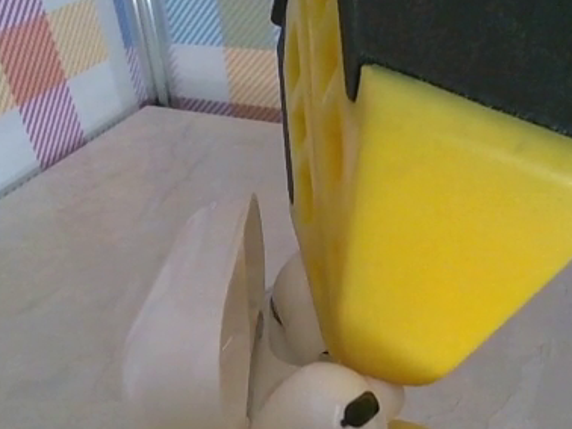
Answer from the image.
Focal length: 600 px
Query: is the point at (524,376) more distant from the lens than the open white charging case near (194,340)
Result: Yes
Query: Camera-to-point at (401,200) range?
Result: It's roughly 6.5 cm from the lens.
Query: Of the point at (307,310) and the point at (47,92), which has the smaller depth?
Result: The point at (307,310) sits closer.
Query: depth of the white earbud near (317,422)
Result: 6.3 cm.
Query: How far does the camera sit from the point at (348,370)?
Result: It's 7.2 cm away.
